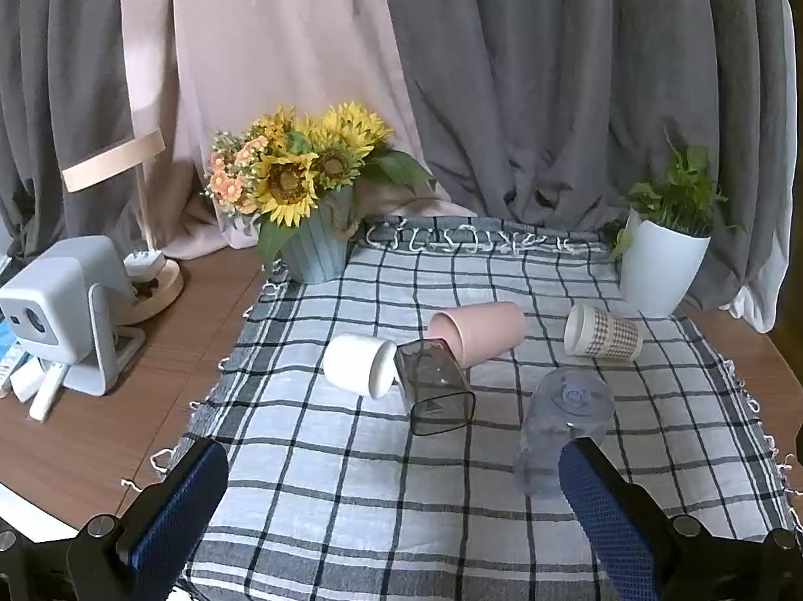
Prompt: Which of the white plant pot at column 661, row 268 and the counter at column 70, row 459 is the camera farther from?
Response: The white plant pot

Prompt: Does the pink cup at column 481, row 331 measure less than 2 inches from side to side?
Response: No

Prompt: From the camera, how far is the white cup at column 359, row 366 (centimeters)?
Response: 41.4 centimeters

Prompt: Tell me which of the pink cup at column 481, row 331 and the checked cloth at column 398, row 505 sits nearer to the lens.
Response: The checked cloth

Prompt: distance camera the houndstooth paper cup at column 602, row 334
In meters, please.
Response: 0.448 meters

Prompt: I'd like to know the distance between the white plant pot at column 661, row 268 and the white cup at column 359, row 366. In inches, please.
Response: 17.9 inches

